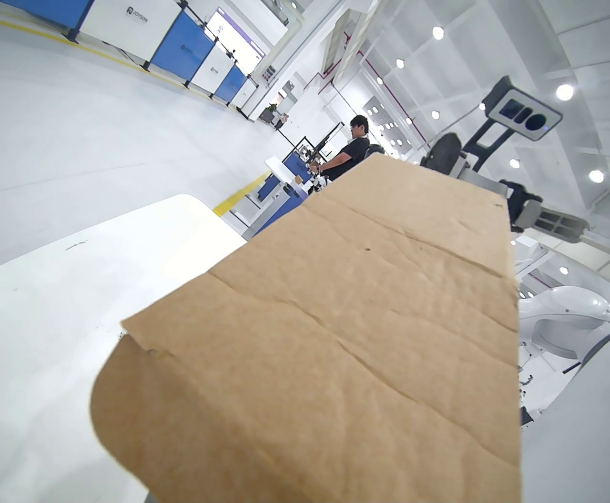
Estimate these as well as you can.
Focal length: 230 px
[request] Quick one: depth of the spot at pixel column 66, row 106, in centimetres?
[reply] That's 149.1 centimetres.
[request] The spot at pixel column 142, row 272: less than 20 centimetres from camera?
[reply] no
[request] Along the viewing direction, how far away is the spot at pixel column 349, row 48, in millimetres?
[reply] It's roughly 5249 millimetres from the lens.
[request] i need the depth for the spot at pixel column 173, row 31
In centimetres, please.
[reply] About 312.5 centimetres.
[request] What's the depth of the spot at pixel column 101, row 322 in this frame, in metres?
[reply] Roughly 0.267 metres from the viewpoint.
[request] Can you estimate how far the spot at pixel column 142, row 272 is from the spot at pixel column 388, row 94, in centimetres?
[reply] That's roughly 708.6 centimetres.
